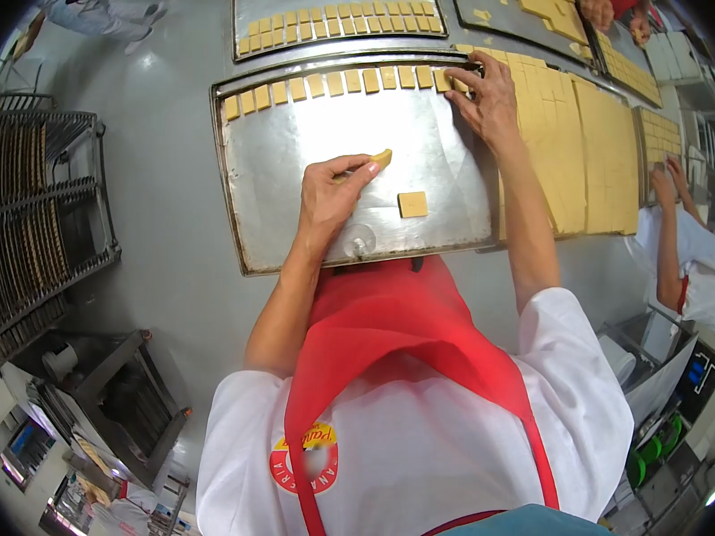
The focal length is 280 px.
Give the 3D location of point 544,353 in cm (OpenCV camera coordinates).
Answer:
(21.1, 9.4, 24.6)

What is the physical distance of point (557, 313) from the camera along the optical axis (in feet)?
0.85

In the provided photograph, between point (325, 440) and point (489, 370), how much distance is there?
0.16 meters

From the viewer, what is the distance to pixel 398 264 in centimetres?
57.8

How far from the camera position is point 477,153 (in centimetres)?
40.7

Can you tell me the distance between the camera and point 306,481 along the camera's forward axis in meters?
0.16

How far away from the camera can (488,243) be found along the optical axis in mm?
446

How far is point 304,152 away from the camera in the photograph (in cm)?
38.1

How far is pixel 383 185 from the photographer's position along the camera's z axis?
0.41 metres

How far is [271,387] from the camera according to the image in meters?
0.28

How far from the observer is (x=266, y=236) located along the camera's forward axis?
423 mm

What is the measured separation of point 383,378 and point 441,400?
6.1 cm

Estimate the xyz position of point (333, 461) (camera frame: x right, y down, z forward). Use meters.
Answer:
(-0.019, 0.147, 0.171)

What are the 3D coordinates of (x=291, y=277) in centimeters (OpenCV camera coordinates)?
(-8.1, 1.2, 33.6)

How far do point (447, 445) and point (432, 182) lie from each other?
0.37 meters
